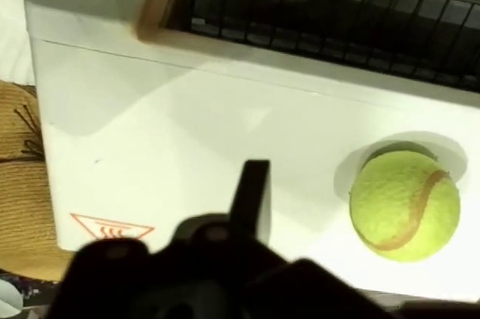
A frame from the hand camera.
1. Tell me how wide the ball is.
6.3 centimetres
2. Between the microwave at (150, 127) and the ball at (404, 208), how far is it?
15.1 centimetres
